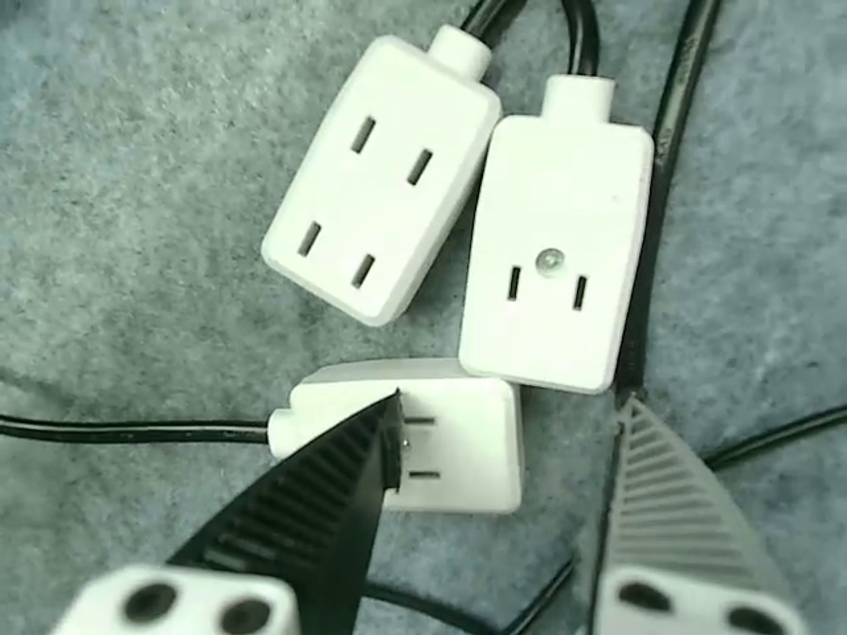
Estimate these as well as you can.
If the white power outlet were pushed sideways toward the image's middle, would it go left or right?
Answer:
left
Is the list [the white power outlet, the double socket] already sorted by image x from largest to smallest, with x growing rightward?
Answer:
yes
